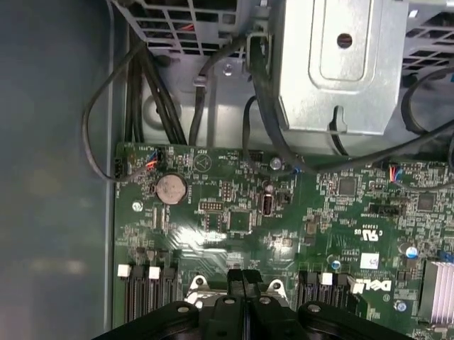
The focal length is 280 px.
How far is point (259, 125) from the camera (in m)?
0.21
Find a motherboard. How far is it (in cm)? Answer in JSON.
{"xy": [355, 242], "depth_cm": 20.4}
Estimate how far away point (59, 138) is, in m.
0.13
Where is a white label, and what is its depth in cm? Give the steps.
Position in the image: (369, 258)
Endpoints: (360, 261), (378, 261)
Size in the image = 378 − 360 = 18 px
Actual size ≈ 1.3 cm
Distance from the camera = focal length × actual size / size in the image = 280 × 1.3 / 18 = 20.2 cm
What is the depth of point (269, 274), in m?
0.21
